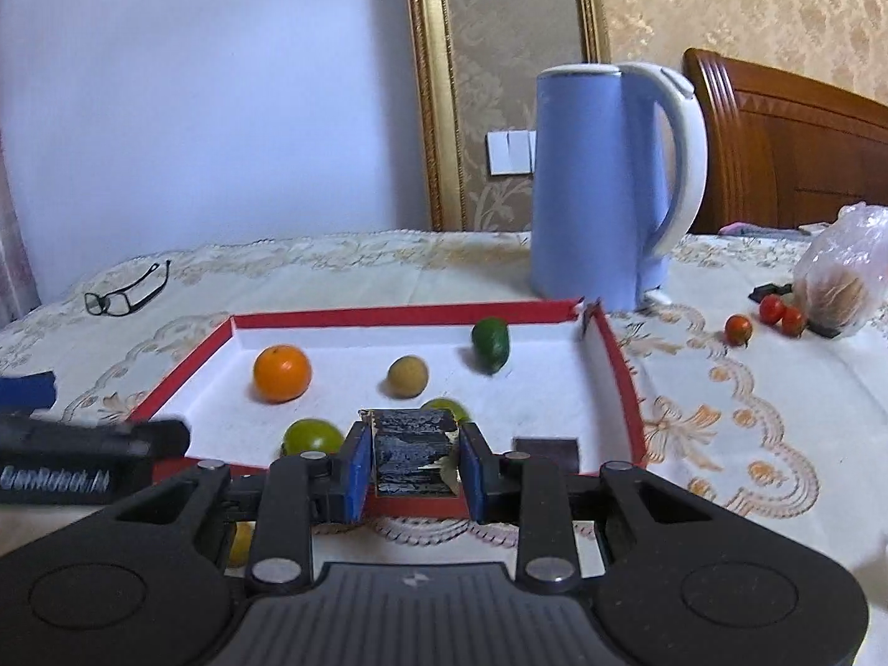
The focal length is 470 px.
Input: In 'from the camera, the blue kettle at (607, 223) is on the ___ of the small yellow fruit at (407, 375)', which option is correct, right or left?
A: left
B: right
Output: B
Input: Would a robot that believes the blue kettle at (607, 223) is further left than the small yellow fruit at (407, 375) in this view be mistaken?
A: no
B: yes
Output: B
